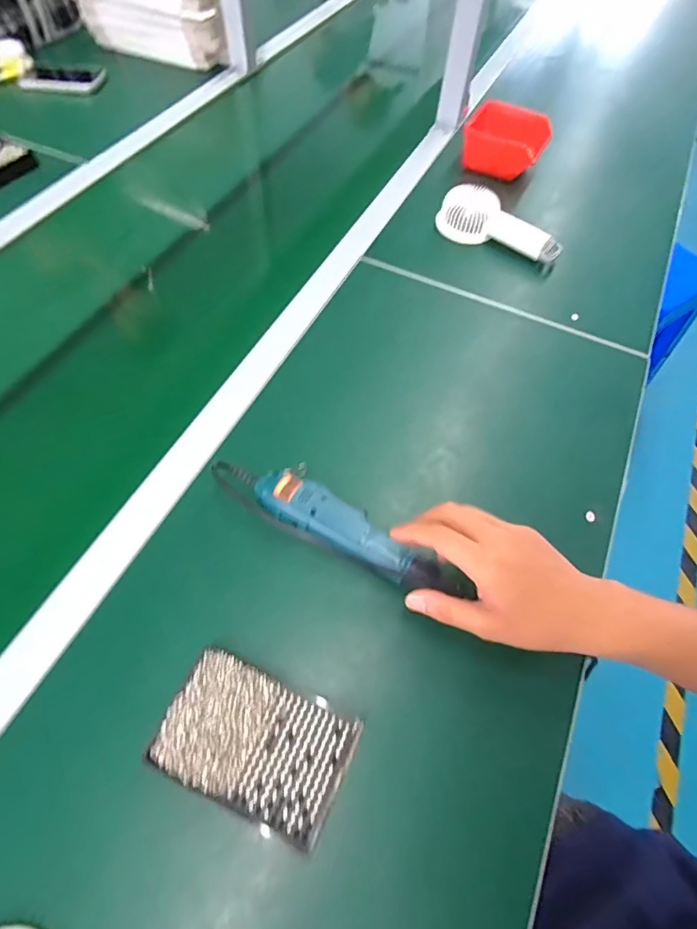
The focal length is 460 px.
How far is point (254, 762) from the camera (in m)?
0.330
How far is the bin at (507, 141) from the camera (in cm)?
74.4
